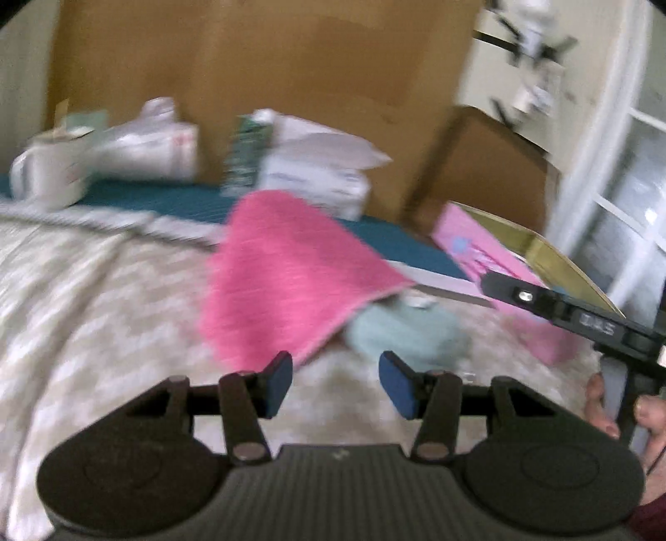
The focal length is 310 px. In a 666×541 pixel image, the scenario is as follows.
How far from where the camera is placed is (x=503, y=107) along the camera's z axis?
1.516 feet

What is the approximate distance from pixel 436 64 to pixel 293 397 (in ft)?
1.71

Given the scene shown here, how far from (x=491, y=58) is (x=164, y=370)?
2.121ft

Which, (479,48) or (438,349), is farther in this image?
(479,48)

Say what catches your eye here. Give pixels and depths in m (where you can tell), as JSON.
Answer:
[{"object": "white packet", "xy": [316, 183], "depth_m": 0.397}, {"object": "patterned bed cover", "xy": [83, 291], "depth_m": 0.160}, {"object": "pink box", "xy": [491, 266]}, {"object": "blue mat", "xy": [187, 200], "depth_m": 0.334}, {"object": "white mug", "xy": [50, 171]}, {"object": "pink towel", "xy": [291, 271], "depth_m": 0.217}]

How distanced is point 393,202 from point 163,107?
0.42m

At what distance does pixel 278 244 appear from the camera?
23.0 centimetres

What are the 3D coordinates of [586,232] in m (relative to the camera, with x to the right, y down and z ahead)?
(0.601, -0.130, 0.572)

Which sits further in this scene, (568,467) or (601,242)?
(601,242)

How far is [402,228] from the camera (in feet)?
1.63

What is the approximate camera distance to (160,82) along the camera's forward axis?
0.34 meters

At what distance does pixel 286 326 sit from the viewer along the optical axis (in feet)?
0.64

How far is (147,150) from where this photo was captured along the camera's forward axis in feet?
1.02

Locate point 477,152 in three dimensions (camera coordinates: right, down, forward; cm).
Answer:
(24.9, -24.3, 48.9)

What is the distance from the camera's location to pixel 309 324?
0.652 ft

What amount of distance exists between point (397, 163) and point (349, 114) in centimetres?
12.2

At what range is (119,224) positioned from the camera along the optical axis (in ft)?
0.79

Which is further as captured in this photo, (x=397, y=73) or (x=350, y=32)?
(x=397, y=73)
